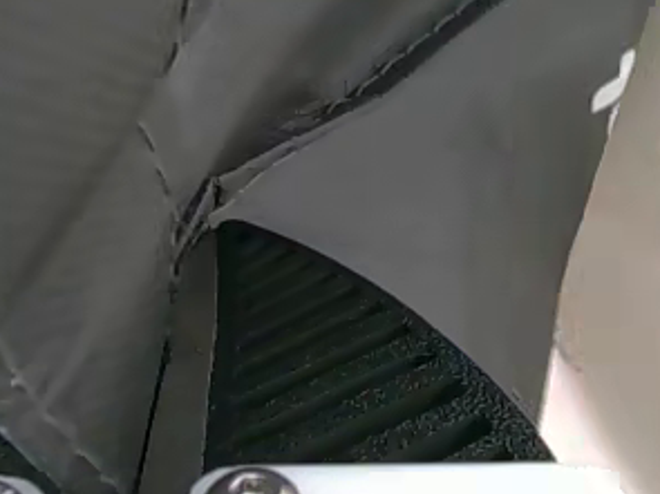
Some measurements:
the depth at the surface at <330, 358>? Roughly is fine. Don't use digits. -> Ninety-one millimetres.
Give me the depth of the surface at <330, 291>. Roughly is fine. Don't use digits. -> Ninety-nine millimetres.
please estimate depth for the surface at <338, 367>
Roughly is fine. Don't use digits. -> Ninety millimetres.
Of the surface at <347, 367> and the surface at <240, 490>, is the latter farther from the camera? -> Nope.
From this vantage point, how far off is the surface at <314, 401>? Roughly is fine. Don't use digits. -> Eighty-six millimetres.
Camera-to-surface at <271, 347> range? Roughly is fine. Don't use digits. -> Ninety-two millimetres.
